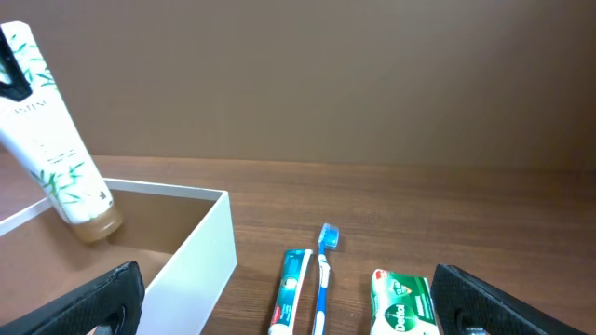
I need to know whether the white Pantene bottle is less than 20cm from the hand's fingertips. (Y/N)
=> N.
